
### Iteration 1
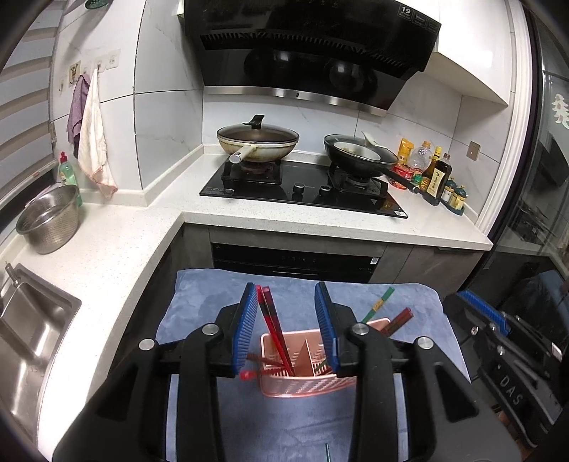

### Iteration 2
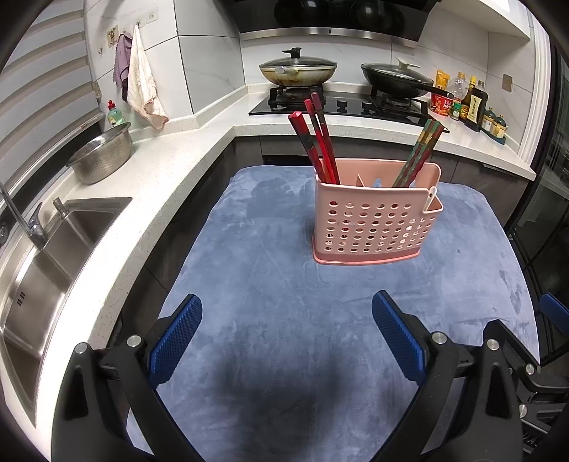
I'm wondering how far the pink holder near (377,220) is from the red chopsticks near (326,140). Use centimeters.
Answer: 12 cm
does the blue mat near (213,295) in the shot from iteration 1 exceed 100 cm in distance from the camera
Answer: no
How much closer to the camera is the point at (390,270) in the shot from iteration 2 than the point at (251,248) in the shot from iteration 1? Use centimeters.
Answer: 39 cm
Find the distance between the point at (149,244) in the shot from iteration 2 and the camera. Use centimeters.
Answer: 34 cm
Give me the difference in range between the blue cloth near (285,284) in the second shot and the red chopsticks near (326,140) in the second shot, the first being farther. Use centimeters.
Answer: 7 cm
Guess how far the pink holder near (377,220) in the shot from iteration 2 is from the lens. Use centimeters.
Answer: 26 cm
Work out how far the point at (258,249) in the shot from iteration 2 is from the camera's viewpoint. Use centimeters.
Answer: 36 cm
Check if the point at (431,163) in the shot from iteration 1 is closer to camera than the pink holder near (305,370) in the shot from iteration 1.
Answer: no
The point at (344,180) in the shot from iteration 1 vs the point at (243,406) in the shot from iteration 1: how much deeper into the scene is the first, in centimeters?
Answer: 60 cm
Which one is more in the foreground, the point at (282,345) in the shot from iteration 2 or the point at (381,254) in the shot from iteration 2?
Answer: the point at (282,345) in the shot from iteration 2
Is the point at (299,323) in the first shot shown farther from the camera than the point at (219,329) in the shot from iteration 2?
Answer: yes
